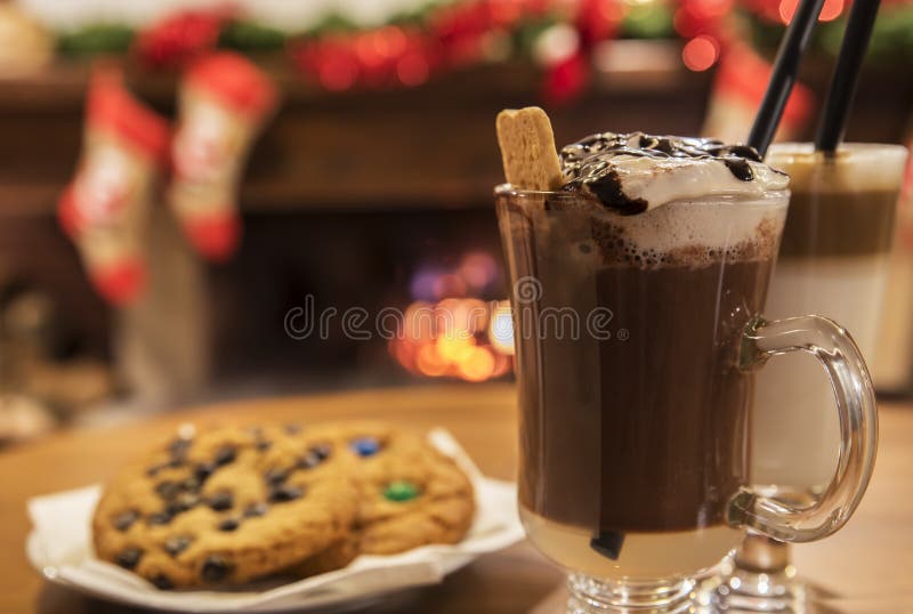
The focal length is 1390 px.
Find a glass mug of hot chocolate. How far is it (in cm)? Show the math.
Location: (656, 363)
Endpoints: (636, 134), (680, 610)
Span in pixels = √((680 − 636)² + (610 − 134)²) = 478 px
Physical span ≈ 14.3 cm
Depth = focal length × physical span / span in pixels = 1390 × 14.3 / 478 = 41.6 cm
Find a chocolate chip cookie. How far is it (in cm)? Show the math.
Location: (229, 506)
Endpoints: (93, 528), (357, 487)
Span in pixels = √((357 − 93)² + (528 − 487)²) = 267 px
Physical span ≈ 8.7 cm
Depth = focal length × physical span / span in pixels = 1390 × 8.7 / 267 = 45.3 cm
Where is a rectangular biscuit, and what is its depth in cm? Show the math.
Location: (528, 148)
Endpoints: (515, 110), (542, 190)
Span in pixels = √((542 − 515)² + (190 − 110)²) = 84 px
Physical span ≈ 2.5 cm
Depth = focal length × physical span / span in pixels = 1390 × 2.5 / 84 = 41.4 cm
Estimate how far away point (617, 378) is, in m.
0.414
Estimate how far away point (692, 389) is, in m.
0.415
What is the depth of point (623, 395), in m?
0.415
